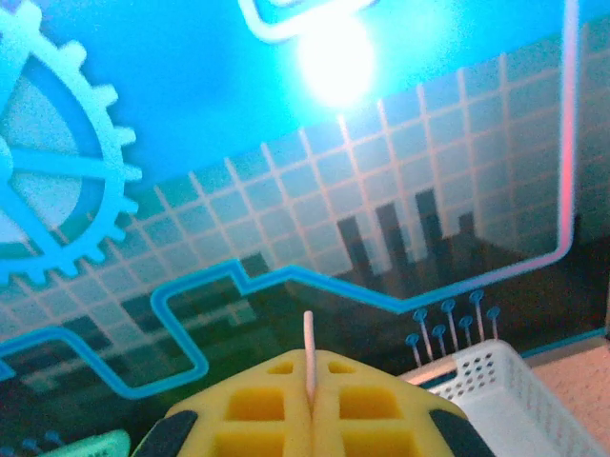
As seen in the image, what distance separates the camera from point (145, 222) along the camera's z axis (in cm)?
37.3

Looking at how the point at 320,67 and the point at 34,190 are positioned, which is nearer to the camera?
the point at 320,67

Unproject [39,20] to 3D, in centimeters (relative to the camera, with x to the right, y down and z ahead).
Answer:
(-20.3, -16.2, 28.2)

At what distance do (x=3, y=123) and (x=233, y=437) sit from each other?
0.377m

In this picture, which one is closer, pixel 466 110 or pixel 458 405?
pixel 466 110

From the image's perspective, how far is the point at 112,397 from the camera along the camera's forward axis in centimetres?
49.5

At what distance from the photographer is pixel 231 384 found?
0.073 metres

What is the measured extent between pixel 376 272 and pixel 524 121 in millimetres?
215

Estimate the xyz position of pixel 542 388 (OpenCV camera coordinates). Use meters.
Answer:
(0.250, 0.166, 0.391)

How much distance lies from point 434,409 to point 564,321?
1.838 ft

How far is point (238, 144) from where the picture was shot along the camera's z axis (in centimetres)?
34.4

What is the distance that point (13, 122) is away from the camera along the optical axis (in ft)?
1.036

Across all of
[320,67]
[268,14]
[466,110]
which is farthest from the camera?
[466,110]

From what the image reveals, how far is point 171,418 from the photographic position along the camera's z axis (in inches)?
2.45

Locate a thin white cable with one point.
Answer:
(308, 347)

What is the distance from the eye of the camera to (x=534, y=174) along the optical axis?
1.263 ft

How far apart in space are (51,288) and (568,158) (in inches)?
22.11

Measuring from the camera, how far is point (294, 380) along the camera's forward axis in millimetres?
75
